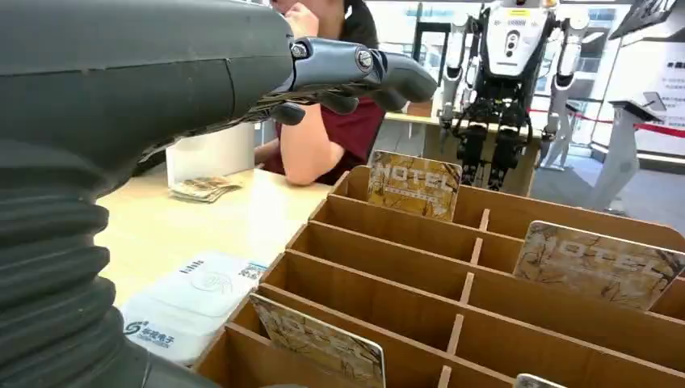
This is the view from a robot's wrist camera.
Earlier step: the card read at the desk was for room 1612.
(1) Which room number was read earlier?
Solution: Room 1612
(2) Are the camera and the point at (312,284) more than 10 cm apart? Answer yes or no.
Solution: yes
(3) Which one's further back, the point at (274,352) or the point at (324,250)?
Solution: the point at (324,250)
(4) Determine whether the white reader at (194,299) is positioned at a distance of less than 20 cm from the camera. Answer yes or no.
Solution: no
(5) Camera-to-point at (405,261) range? Report lengths in cm.
Solution: 21.0 cm
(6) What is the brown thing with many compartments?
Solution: A wooden card rack
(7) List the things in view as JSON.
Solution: ["robotic hand", "wooden card rack", "patterned cards", "white electronic device", "table", "seated person", "humanoid robot", "grey slanted stand"]
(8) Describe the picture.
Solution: A dark robotic hand reaches over a table with a compartmented wooden rack of patterned cards, with a seated person and a humanoid robot in the background.
